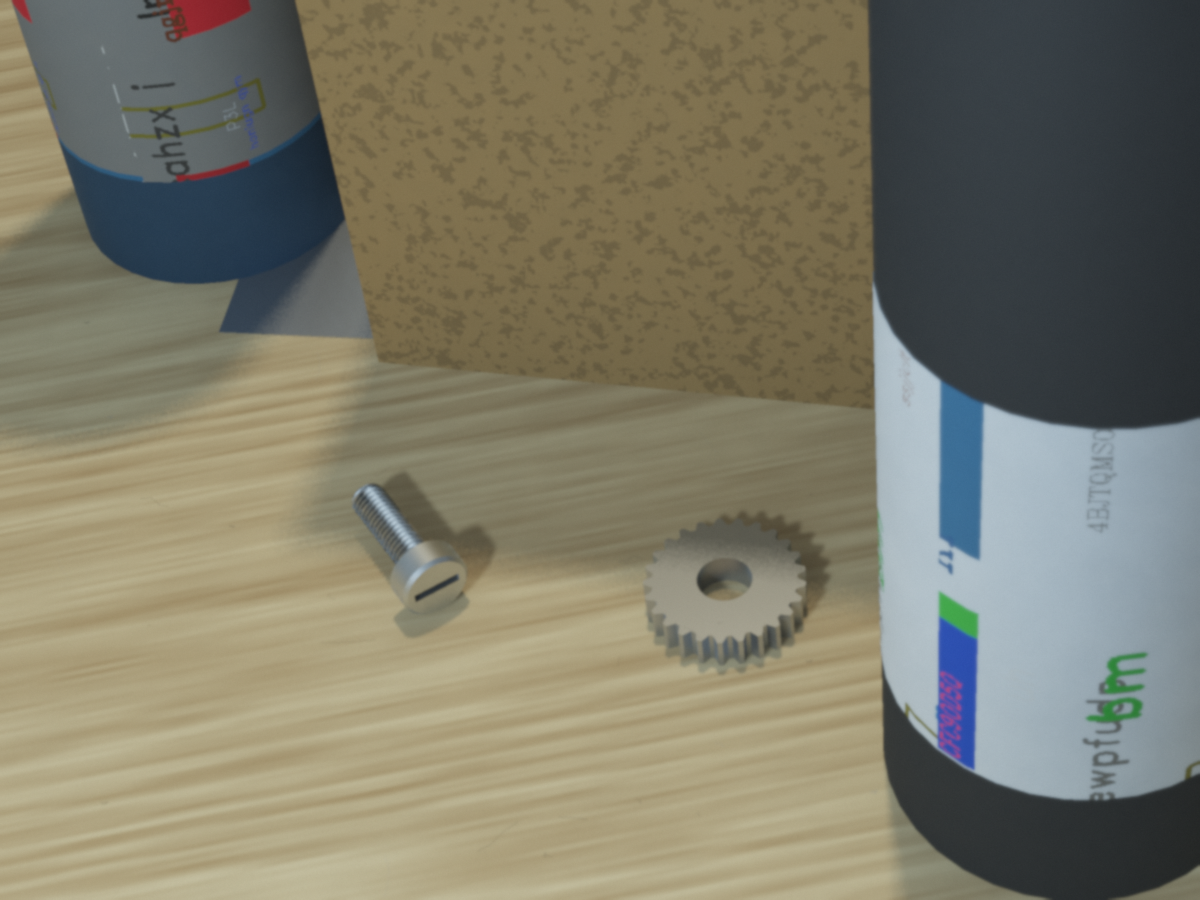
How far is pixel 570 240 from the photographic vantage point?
25.09 inches

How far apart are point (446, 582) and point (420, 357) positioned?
90 mm

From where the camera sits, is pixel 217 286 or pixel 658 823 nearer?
pixel 658 823

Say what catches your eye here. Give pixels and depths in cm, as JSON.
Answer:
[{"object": "bolt", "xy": [414, 558], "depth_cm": 61.1}]

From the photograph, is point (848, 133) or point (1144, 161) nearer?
point (1144, 161)

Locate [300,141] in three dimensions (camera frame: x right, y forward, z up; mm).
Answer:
(-88, 701, 90)

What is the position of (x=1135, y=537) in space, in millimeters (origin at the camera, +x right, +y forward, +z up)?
(101, 454, -17)

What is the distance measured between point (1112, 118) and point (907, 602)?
15.1cm

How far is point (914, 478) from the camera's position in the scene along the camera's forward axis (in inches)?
18.68

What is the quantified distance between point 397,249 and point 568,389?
0.063 metres

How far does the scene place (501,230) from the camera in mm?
640

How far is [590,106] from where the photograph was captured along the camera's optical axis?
60.2 cm

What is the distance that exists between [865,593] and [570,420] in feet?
0.338

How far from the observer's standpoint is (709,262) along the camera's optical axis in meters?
0.631

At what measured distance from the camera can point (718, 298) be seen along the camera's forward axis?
2.101ft

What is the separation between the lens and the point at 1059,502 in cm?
45.0

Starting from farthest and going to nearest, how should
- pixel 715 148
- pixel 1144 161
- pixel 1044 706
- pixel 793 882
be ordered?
pixel 715 148, pixel 793 882, pixel 1044 706, pixel 1144 161

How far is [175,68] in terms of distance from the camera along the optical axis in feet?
2.174
